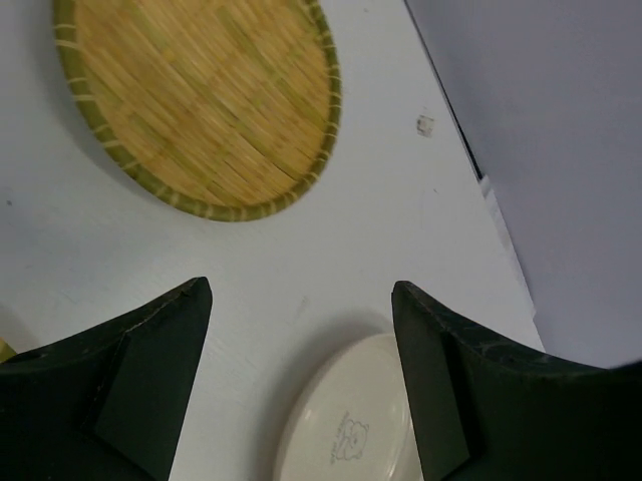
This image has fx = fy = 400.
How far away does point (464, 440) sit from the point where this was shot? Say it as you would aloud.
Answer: Eight centimetres.
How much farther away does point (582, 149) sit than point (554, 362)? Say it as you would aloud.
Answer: Thirty-six centimetres.
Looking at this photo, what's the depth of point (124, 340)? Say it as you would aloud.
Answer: Nine centimetres.
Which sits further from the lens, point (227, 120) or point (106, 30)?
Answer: Point (227, 120).
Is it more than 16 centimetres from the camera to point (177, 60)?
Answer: Yes.
